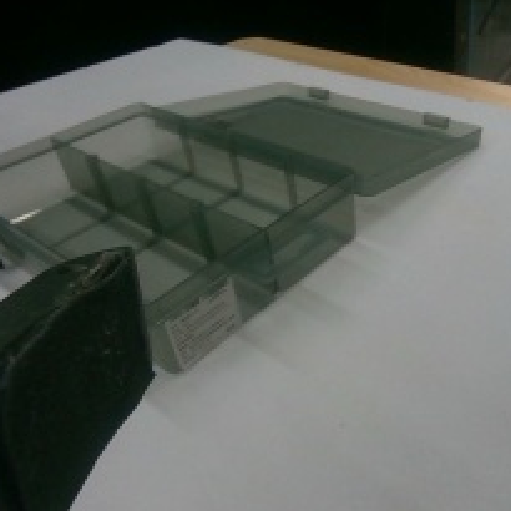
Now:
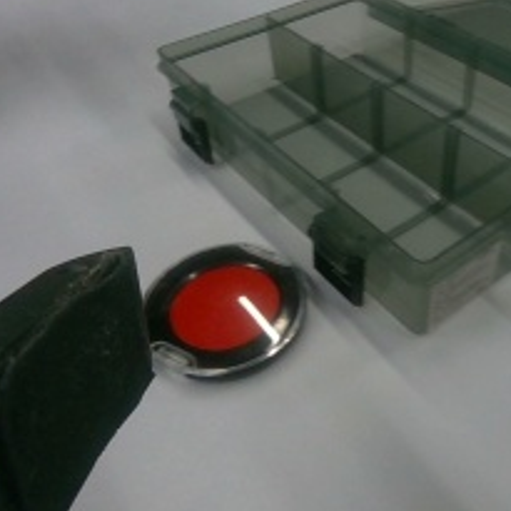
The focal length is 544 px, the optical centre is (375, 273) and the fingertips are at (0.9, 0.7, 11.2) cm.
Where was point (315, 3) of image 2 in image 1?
[99, 122]
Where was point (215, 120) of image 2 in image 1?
out of view
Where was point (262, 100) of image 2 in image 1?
[60, 209]
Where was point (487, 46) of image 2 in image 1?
[238, 135]
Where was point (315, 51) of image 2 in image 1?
[92, 160]
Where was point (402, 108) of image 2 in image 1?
[163, 196]
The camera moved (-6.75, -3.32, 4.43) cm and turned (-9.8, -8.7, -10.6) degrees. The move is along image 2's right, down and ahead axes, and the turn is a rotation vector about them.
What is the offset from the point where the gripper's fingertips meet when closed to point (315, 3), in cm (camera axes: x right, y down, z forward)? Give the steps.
Same point in image 1: (99, 122)
Lens distortion: small
Corrected for the turn = (99, 122) rotated by (9.8, 8.7, 10.6) degrees = (221, -14)
Disparity in x = 221 - 315 = -94 px
Pixels from centre = 221 - 375 = -154 px
Depth = (focal length * move right - pixels from centre * move ahead) / disparity = (544 * (-6.75) - (-154) * 4.43) / (-94) = (-3672 - (-682.22)) / (-94) = -2989.78 / (-94) = 31.8 cm
Right of the camera = (x - centre x) * depth / focal length = (315 - 375) * 31.8 / 544 = -3.5 cm
Down from the camera = (y - centre y) * depth / focal length = (3 - 273) * 31.8 / 544 = -15.8 cm
Offset = (right, down, depth) - fingertips = (-3.5, -15.8, 31.8) - (0.9, 0.7, 11.2) = (-4.4, -16.5, 20.6) cm
Between the fingers? no
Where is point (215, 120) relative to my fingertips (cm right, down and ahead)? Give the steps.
Same point in image 1: out of view, so can't triangulate
Estimated depth: about 24.5 cm
Right of the camera = (x - centre x) * depth / focal length = (215 - 375) * 24.5 / 544 = -7.2 cm
Down from the camera = (y - centre y) * depth / focal length = (120 - 273) * 24.5 / 544 = -6.9 cm
Offset = (right, down, depth) - fingertips = (-7.2, -6.9, 24.5) - (0.9, 0.7, 11.2) = (-8.1, -7.6, 13.3) cm
Between the fingers? no
